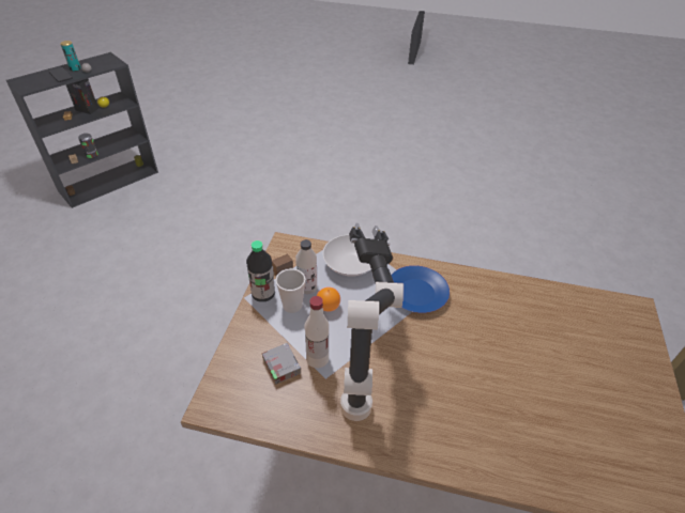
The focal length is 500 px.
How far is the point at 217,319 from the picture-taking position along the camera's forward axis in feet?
7.362

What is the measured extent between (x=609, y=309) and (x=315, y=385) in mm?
881

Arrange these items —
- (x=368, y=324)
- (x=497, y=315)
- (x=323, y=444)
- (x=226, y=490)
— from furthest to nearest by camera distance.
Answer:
1. (x=226, y=490)
2. (x=497, y=315)
3. (x=323, y=444)
4. (x=368, y=324)

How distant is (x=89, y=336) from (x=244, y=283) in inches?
27.50

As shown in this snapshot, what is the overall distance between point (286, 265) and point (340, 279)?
169 millimetres

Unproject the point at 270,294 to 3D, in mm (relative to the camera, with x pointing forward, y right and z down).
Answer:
(1436, -206, 109)

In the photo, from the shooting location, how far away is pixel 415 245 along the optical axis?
2.617 metres

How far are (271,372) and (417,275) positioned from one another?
21.28 inches

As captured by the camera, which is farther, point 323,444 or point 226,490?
point 226,490

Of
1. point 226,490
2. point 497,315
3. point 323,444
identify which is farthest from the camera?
point 226,490

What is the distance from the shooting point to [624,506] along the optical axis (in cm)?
106.7

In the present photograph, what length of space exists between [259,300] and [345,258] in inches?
12.03

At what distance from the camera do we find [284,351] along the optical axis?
50.98 inches

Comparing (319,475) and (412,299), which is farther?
(319,475)

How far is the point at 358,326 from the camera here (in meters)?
1.010

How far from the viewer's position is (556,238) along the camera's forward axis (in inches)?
105.38

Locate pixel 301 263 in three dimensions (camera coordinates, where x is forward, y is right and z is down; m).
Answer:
(1.385, -0.114, 0.019)

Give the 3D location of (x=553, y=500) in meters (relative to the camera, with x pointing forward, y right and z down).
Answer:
(1.072, 0.451, 0.522)

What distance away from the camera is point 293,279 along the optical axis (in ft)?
4.626

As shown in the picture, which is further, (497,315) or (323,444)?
(497,315)

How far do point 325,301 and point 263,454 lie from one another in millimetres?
768

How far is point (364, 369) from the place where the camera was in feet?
3.563

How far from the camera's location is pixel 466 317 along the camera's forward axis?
4.661ft
